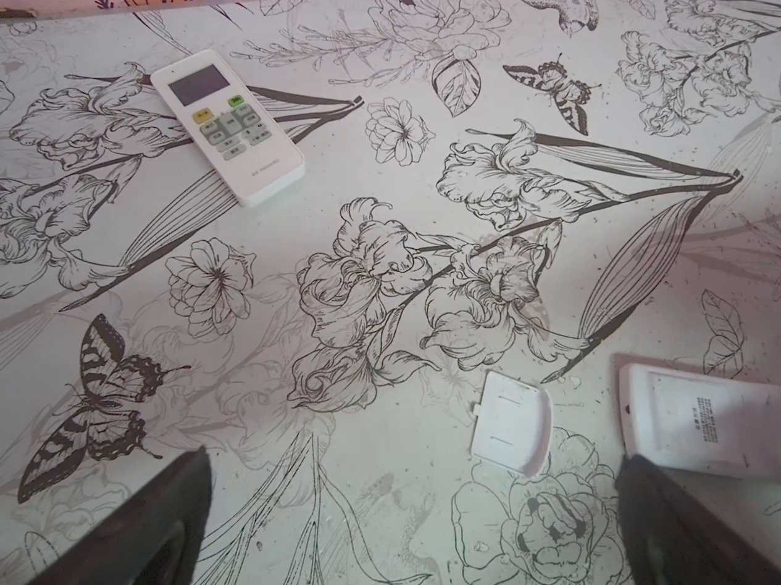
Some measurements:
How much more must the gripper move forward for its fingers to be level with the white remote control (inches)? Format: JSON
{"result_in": 9.6}

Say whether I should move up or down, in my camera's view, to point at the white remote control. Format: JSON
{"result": "up"}

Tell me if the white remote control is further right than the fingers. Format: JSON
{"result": false}

